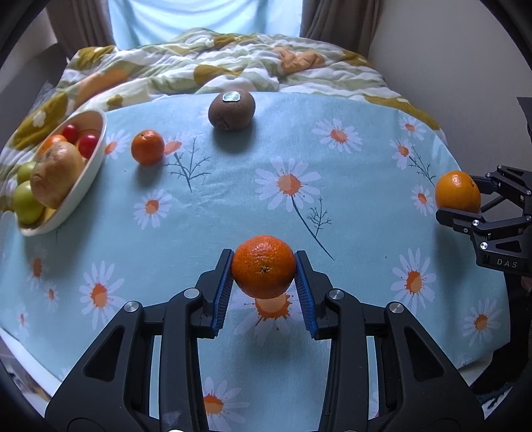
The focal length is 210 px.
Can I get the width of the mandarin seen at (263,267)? about 3.4 centimeters
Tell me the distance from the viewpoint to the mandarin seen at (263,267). about 9.6 centimeters
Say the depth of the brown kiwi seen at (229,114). about 19.2 centimeters
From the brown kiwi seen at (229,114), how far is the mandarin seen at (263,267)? about 15.8 centimeters
